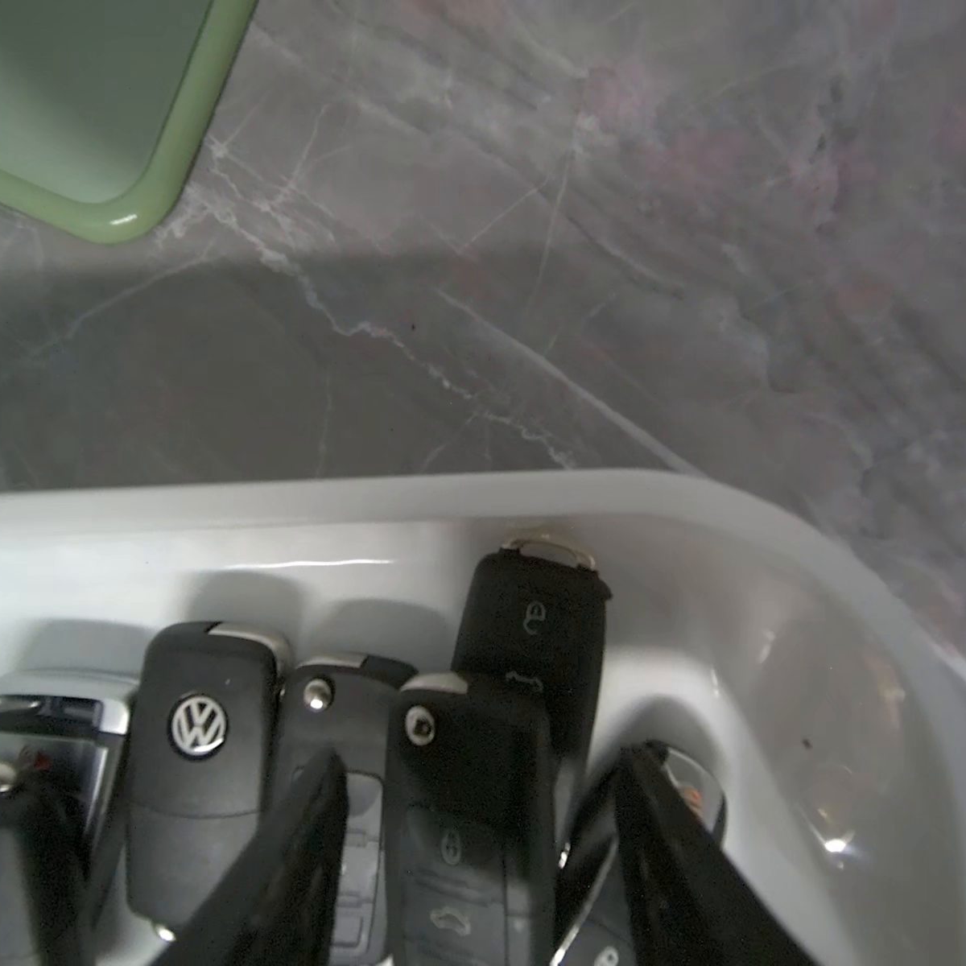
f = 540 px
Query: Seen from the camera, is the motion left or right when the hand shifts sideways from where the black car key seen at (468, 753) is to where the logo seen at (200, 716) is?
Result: left
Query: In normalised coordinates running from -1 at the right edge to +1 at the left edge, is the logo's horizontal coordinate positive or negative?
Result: positive
